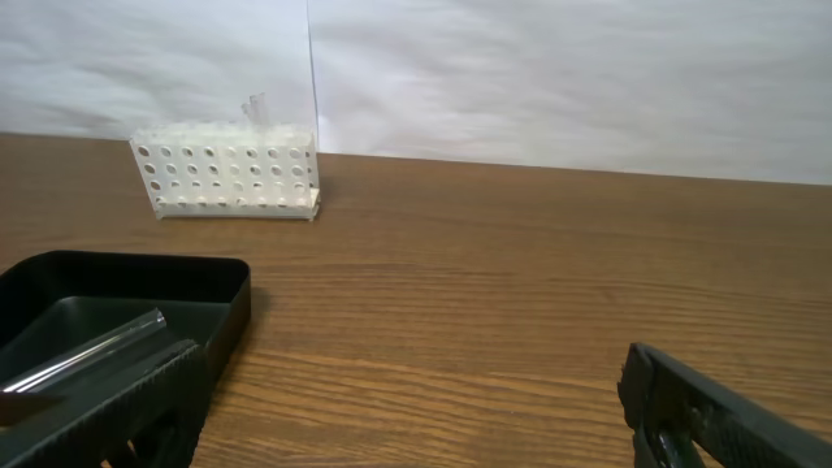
Question: Work out how far left or right the tube is from the claw.
A. right by 0.241 metres B. left by 0.241 metres
Answer: B.

Question: Work out how far left or right the rack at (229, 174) is from the claw.
A. right by 0.206 metres B. left by 0.206 metres
Answer: B.

Question: Forward gap along the gripper's axis between gripper tips and the rack?
A. 0.163 metres B. 0.358 metres C. 0.074 metres
Answer: B.

Question: Would moving the gripper 0.3 metres in its pointing direction leave it still before the tube?
A. Yes B. No
Answer: B.

